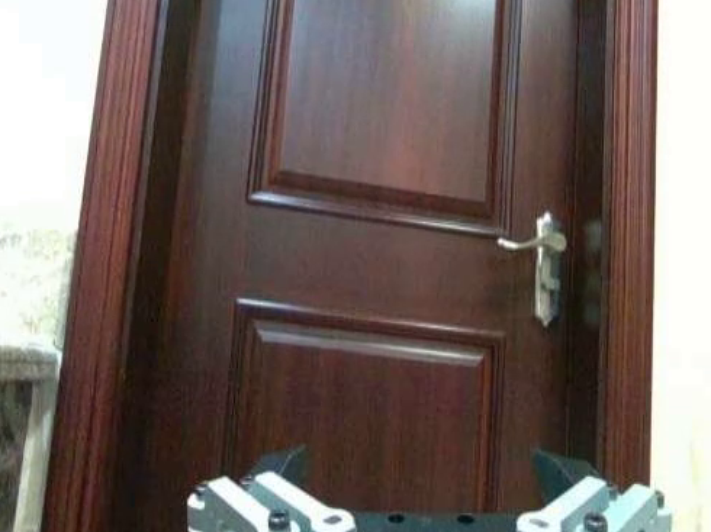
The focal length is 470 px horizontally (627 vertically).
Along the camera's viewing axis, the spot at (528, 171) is 82.2 cm out.
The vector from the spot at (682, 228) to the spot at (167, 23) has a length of 83.6 cm.
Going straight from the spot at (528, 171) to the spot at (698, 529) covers 50.2 cm.
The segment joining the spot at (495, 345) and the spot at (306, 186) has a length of 37.8 cm.
